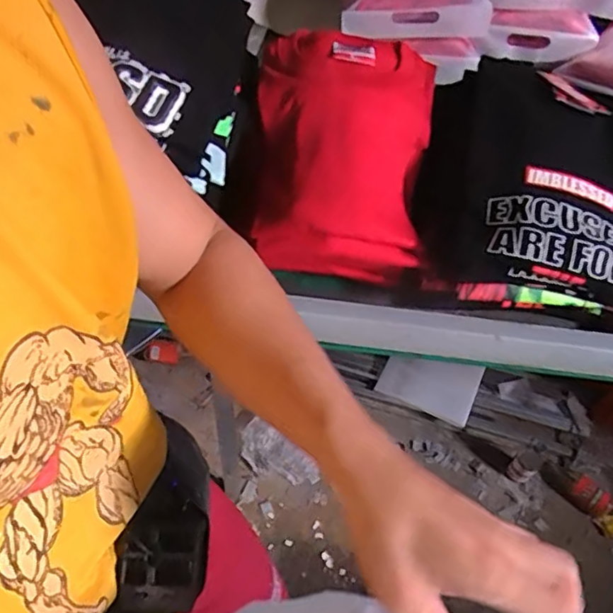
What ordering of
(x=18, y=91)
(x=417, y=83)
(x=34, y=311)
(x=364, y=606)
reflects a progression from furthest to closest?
(x=417, y=83)
(x=364, y=606)
(x=34, y=311)
(x=18, y=91)

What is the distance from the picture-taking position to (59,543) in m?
0.365

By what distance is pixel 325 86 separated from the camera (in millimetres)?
636

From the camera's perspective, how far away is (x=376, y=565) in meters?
0.303

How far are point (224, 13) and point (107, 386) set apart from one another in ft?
1.581

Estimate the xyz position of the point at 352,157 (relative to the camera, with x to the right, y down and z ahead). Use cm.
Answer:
(4.9, -16.1, 60.9)

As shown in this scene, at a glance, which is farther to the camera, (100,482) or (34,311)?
(100,482)

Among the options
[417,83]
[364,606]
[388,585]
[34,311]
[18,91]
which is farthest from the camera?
[417,83]

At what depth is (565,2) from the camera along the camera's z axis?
93.2 cm

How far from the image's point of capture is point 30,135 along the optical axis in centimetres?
24.7

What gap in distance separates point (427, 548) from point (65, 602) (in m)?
0.243

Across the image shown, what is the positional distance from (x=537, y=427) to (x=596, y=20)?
3.430 feet

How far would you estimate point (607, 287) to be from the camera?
60.3 centimetres

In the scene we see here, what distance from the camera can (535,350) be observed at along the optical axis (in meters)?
0.693

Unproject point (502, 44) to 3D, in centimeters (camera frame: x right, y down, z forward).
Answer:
(34.3, -45.7, 98.1)

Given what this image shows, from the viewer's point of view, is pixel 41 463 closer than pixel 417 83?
Yes

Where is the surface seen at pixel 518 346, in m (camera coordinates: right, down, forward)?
(0.260, 0.049, 0.690)

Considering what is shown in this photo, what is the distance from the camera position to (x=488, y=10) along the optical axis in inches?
35.64

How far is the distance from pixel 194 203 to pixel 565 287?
41.9 centimetres

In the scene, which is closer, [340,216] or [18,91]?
[18,91]

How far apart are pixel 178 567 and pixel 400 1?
34.44 inches

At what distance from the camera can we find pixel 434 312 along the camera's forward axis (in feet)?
2.253

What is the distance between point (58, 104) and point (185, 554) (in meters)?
0.322
